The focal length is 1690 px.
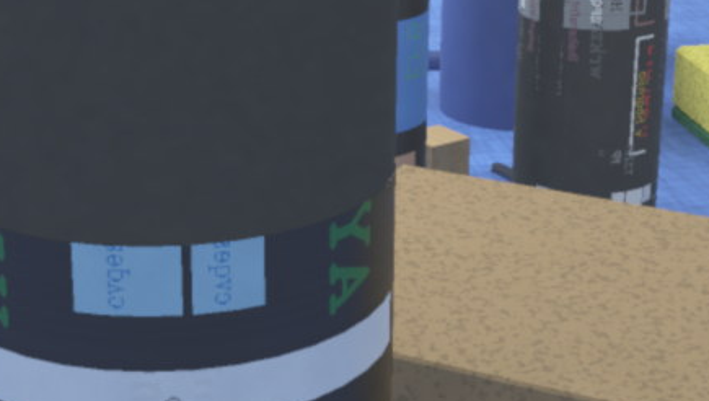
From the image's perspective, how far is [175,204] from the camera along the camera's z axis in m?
0.242

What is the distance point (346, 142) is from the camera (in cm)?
25.4

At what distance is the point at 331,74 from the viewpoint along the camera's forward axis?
0.248 m

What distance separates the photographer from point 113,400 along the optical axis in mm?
253

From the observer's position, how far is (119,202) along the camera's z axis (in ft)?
0.794

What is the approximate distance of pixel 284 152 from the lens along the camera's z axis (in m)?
0.246

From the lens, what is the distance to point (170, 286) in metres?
0.247

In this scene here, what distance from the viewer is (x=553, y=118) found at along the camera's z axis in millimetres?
592

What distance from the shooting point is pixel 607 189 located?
59.7 centimetres
